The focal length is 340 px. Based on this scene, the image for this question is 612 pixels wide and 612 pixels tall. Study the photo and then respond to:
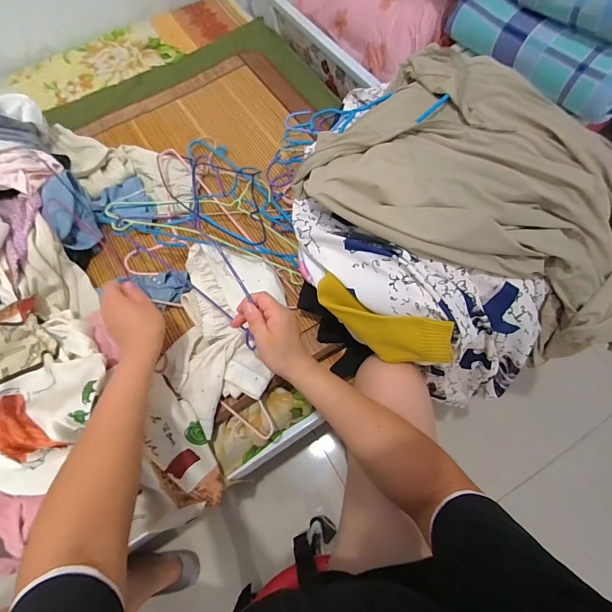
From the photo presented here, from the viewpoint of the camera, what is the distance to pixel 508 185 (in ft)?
1.415

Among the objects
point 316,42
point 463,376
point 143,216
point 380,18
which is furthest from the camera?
point 380,18

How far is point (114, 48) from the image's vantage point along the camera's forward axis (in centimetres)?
103.8

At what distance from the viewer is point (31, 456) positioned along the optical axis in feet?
1.509

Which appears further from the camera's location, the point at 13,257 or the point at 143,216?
the point at 143,216

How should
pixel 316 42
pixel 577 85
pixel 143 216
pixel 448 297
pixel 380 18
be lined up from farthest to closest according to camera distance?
1. pixel 380 18
2. pixel 316 42
3. pixel 577 85
4. pixel 143 216
5. pixel 448 297

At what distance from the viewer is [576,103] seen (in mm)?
786

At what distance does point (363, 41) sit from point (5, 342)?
1.232m

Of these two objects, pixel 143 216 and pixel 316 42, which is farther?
pixel 316 42

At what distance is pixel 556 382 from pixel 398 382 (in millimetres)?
1133

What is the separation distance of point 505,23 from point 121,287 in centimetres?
105.9

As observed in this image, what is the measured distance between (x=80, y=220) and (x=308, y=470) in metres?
0.782

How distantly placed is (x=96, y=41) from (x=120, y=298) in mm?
1034

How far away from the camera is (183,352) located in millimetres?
571

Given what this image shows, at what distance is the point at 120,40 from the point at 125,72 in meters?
0.155

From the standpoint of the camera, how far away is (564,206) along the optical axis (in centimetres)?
42.9

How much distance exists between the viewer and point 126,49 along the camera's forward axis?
3.397 ft

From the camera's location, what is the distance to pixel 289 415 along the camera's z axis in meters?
0.578

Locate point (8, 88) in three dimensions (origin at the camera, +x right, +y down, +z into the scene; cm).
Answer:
(-79.0, -57.6, 97.3)

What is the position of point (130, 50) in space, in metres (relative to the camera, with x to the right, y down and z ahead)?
(-0.499, -0.728, 1.036)

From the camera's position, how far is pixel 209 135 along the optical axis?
833 millimetres

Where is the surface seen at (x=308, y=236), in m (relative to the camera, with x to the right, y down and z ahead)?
(0.005, -0.102, 0.518)

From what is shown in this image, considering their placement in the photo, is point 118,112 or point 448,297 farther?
point 118,112
